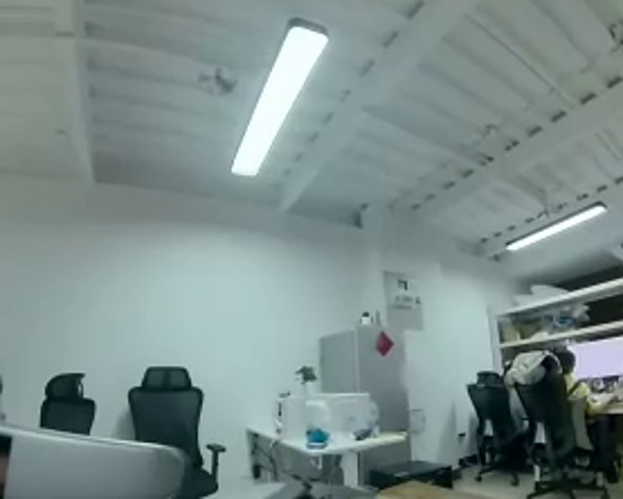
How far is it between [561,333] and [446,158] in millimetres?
2306

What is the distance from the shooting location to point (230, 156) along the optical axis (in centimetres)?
278.5

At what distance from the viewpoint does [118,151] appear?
2.559 meters

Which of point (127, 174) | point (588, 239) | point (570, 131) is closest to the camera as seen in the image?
point (570, 131)

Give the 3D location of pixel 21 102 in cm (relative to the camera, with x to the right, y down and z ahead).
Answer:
(-195.7, -110.5, 187.8)

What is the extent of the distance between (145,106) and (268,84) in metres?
1.108

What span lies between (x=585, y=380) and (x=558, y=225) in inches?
61.82

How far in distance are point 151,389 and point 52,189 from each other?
6.175ft

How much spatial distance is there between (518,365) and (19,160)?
430.9 centimetres

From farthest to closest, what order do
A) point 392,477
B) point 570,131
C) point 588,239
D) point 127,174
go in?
point 588,239 → point 127,174 → point 570,131 → point 392,477

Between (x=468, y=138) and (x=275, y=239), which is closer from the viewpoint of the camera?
(x=468, y=138)

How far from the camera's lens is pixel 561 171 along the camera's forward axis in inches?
115.75

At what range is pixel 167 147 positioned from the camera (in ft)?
8.518

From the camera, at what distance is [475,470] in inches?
112.23

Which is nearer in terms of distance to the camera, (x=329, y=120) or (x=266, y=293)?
(x=329, y=120)

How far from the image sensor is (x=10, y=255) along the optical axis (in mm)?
2120

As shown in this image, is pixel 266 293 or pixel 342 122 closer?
pixel 342 122

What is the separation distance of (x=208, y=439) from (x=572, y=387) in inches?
111.27

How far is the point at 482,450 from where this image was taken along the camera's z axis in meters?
3.050

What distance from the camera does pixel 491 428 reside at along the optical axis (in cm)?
275.2

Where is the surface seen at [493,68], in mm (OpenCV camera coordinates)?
(1154, -1206, 1984)

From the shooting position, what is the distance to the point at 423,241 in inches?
148.46

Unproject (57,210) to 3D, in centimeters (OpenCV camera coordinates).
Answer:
(-205.6, -39.6, 241.4)
